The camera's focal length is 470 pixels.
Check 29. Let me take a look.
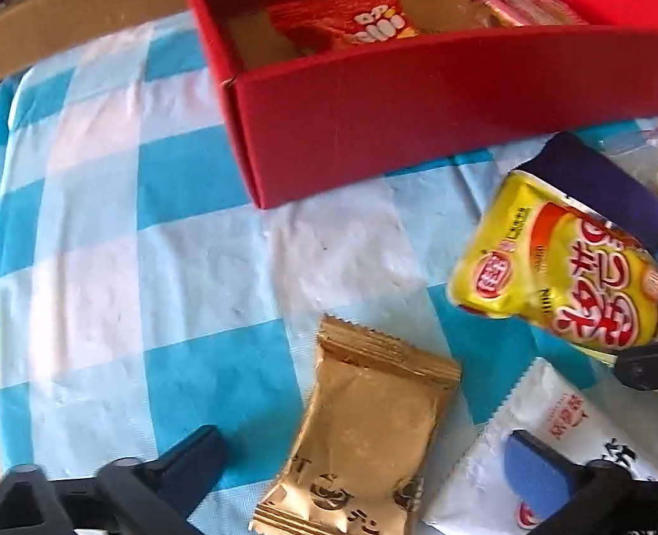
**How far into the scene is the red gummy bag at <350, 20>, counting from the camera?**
24.6 centimeters.

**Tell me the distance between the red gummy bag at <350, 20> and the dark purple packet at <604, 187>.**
16.4 centimeters.

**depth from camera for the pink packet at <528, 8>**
24.0 centimeters.

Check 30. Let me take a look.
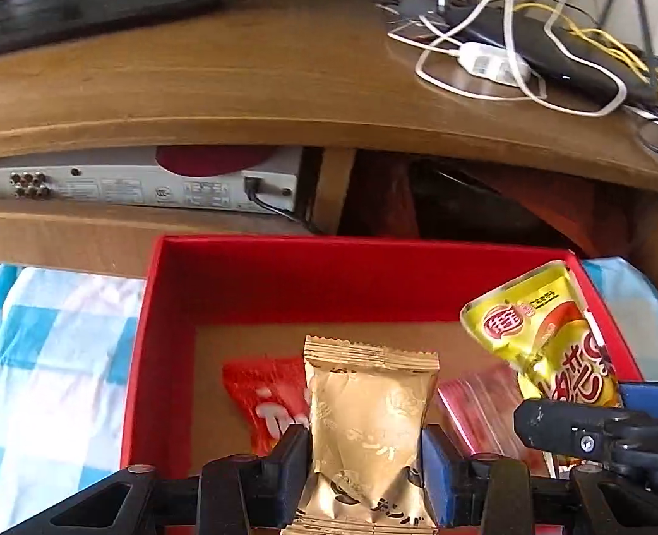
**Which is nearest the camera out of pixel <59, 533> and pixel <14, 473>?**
Pixel <59, 533>.

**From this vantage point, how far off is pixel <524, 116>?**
32.3 centimeters.

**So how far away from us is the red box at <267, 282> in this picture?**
29.9 centimeters.

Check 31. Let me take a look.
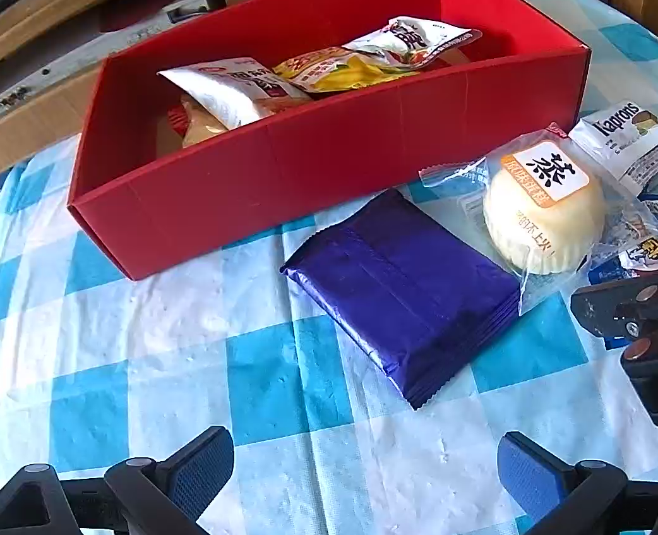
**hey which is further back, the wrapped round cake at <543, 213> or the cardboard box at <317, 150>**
The cardboard box.

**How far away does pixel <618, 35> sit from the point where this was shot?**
32.7 centimeters.

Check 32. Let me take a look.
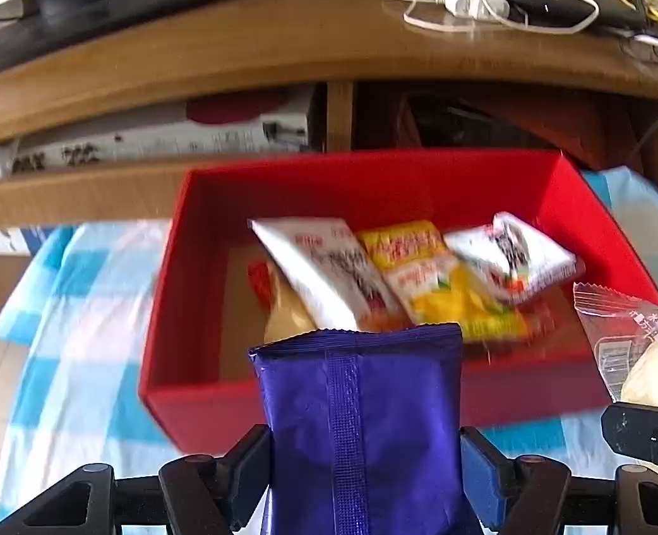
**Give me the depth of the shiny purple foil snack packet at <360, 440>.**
13.6 centimeters.

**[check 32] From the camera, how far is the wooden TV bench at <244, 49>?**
33.2 centimeters.

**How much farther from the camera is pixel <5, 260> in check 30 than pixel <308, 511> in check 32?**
20.4 centimeters.

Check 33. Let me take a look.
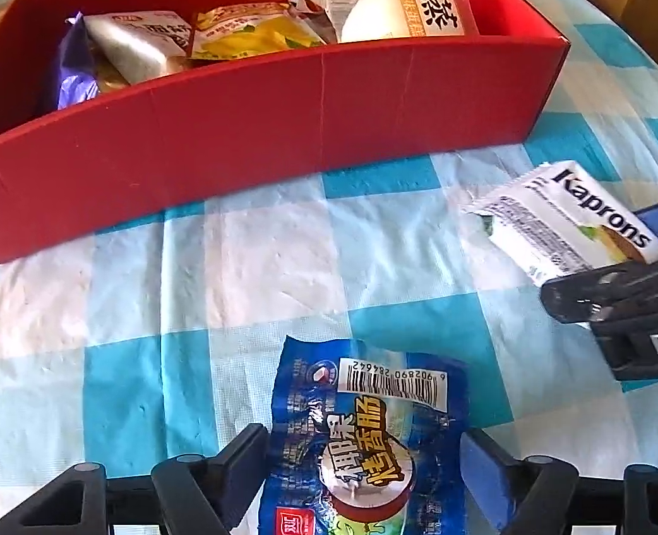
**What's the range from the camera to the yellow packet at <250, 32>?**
22.0 centimeters.

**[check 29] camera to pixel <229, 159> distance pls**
21.4 centimeters.

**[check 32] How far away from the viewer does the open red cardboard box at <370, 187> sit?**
34.4 centimeters.

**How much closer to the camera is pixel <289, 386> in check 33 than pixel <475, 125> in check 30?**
14.2 centimeters.

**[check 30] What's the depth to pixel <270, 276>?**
29.6 centimeters.

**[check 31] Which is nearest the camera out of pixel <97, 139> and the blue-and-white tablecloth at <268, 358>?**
The blue-and-white tablecloth at <268, 358>.

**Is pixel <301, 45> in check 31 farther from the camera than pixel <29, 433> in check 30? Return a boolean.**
True

